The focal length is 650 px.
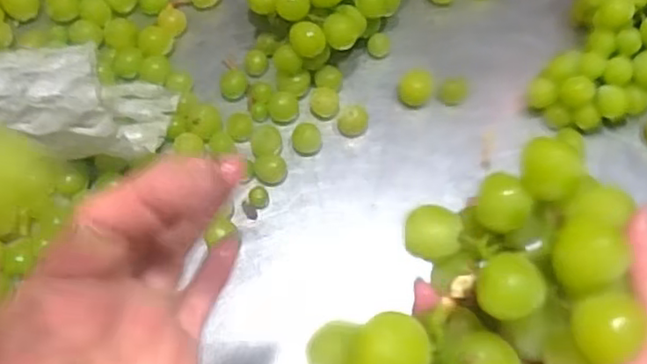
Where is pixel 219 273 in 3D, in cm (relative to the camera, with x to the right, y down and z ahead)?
(-4.1, 3.6, 26.8)

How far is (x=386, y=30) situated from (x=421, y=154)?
0.128 m

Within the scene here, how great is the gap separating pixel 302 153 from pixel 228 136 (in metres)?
0.062

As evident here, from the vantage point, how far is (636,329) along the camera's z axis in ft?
0.697

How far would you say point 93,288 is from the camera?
21.1 centimetres

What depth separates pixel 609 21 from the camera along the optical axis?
497mm

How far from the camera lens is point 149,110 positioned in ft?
1.700

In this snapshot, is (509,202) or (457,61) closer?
(509,202)

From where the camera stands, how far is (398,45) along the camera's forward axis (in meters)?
0.573

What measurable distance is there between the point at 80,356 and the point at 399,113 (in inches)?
15.26

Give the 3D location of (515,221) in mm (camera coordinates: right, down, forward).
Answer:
(75, 15, 252)

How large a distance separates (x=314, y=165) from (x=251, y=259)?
89 millimetres

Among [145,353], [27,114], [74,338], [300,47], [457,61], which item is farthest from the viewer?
[457,61]

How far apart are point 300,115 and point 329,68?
0.046 meters

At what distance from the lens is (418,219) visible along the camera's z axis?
268mm

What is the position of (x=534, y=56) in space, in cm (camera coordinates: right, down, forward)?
(19.4, -11.5, 58.6)

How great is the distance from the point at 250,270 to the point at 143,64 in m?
0.199

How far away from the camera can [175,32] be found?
1.862ft

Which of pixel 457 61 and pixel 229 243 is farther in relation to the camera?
pixel 457 61

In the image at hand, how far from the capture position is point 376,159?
20.73 inches

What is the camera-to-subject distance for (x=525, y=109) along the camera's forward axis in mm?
549

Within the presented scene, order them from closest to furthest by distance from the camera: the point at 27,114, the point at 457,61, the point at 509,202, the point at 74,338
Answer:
the point at 74,338, the point at 509,202, the point at 27,114, the point at 457,61
